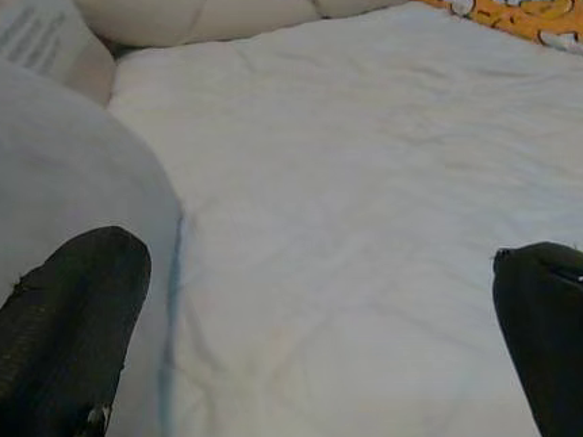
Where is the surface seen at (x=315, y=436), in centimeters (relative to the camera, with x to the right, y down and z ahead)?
(1.4, 13.1, 33.0)

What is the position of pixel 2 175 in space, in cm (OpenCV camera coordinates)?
(-15.1, -2.2, 28.1)

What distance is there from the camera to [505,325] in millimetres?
100

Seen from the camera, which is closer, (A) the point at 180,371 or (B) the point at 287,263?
(A) the point at 180,371

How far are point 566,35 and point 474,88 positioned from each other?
242mm

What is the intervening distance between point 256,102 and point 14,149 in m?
0.538

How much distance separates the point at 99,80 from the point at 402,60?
50.0cm

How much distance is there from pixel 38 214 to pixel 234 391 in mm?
170

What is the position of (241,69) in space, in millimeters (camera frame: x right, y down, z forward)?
(-88, -255, 944)

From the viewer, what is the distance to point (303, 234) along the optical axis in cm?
50.8

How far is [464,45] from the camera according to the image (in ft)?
3.080

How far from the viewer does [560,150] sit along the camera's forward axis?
0.604 m

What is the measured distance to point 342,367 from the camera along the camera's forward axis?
0.371 m

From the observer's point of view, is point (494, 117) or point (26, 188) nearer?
point (26, 188)

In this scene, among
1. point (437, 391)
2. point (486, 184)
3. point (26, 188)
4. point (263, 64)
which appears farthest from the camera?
point (263, 64)

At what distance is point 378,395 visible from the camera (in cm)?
35.0

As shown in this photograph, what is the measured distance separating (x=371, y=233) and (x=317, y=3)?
0.839 meters

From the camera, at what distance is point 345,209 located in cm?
54.3

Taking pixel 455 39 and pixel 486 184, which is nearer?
pixel 486 184

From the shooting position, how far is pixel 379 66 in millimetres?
893

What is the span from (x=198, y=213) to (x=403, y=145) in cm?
25.6

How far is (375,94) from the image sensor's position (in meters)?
0.798

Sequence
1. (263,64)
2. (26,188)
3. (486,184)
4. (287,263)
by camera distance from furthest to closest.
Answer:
(263,64) → (486,184) → (287,263) → (26,188)
